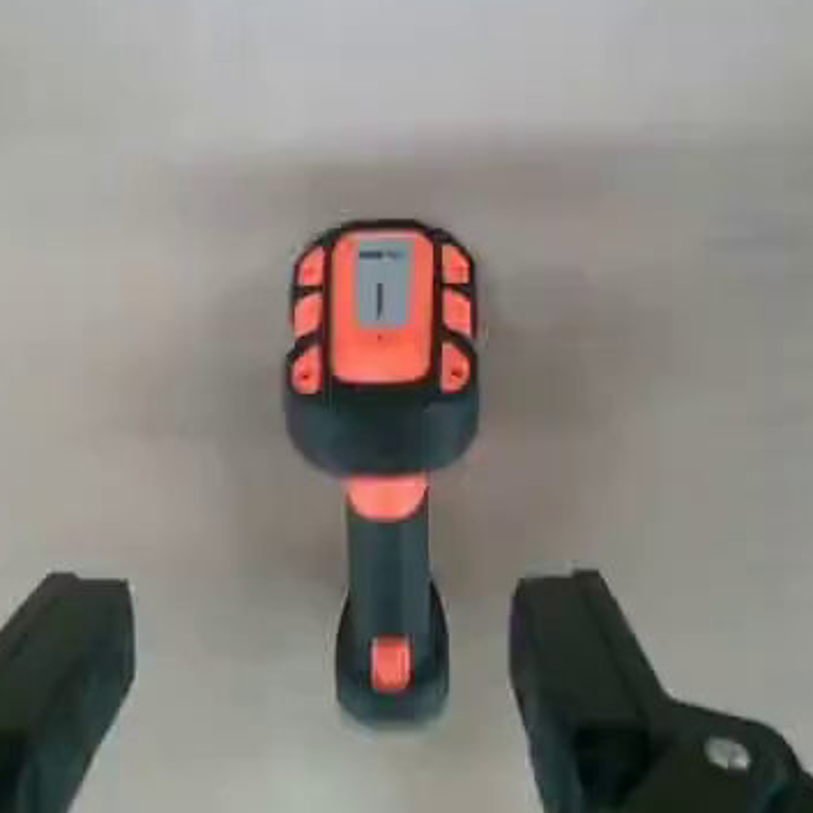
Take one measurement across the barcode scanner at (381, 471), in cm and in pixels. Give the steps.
Real size ≈ 20.1 cm
Edge pixels: (381, 219), (381, 722)
Size in the image = 722 - 219 = 503 px
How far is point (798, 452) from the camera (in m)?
0.40
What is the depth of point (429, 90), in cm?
34.9
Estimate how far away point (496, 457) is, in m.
0.40
